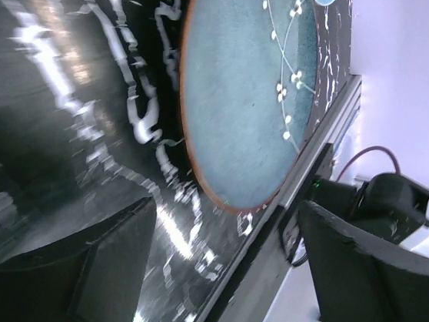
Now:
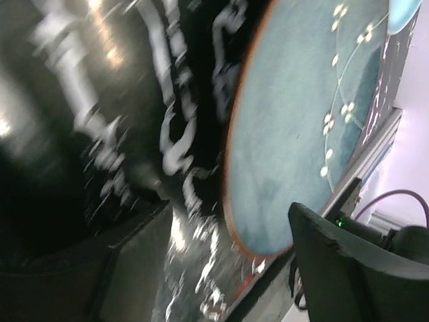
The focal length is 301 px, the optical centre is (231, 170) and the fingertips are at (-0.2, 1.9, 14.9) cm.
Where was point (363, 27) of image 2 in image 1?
[292, 2]
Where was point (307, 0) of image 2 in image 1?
out of view
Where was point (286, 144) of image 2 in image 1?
[243, 112]
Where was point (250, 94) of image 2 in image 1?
[196, 70]
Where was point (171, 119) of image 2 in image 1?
[135, 98]
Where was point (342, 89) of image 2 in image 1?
[287, 60]
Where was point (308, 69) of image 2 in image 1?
[249, 45]
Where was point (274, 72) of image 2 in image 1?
[216, 49]
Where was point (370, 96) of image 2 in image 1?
[315, 62]
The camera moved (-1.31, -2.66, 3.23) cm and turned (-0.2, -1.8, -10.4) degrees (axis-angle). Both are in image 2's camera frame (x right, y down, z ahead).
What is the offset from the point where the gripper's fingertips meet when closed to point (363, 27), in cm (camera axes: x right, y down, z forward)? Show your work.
Same point in image 1: (292, 2)
Lens distortion: small
Corrected for the turn = (292, 2) rotated by (0.2, 1.8, 10.4) degrees = (332, 14)
Parallax in x = 332 - 363 = -31 px
Pixels from centre = 332 - 231 = 101 px
Depth = (focal length · move right - pixels from centre · move ahead) / parallax = (301 · (-1.31) - 101 · 3.23) / (-31) = (-394.31 - 326.23) / (-31) = -720.54 / (-31) = 23.2 cm
Right of the camera = (x - centre x) · depth / focal length = (363 - 231) · 23.2 / 301 = 10.2 cm
Down from the camera = (y - centre y) · depth / focal length = (27 - 170) · 23.2 / 301 = -11.0 cm
From the fingertips = (right, down, depth) - fingertips = (10.2, -11.0, 23.2) - (-0.2, 1.9, 14.9) = (10.4, -12.9, 8.3) cm
Would the fingertips close on that exact spot? no
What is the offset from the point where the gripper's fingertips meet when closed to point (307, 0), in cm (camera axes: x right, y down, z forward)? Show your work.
Same point in image 1: out of view, so can't triangulate
Depth by eye ≈ 16.2 cm
Right of the camera = (x - centre x) · depth / focal length = (307 - 231) · 16.2 / 301 = 4.1 cm
Down from the camera = (y - centre y) · depth / focal length = (0 - 170) · 16.2 / 301 = -9.1 cm
From the fingertips = (right, down, depth) - fingertips = (4.1, -9.1, 16.2) - (-0.2, 1.9, 14.9) = (4.3, -11.0, 1.3) cm
Would the fingertips close on that exact spot? no
